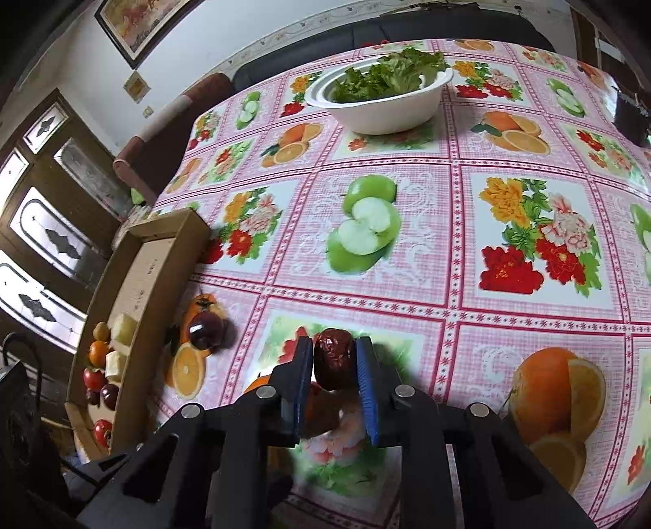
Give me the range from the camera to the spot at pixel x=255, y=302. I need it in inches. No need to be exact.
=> 7 inches.
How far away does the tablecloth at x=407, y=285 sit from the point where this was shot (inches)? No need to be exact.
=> 5 inches.
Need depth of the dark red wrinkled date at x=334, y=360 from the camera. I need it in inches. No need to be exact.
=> 5 inches.
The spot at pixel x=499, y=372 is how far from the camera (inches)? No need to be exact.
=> 4 inches.
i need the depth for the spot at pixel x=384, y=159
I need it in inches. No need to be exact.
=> 8 inches.
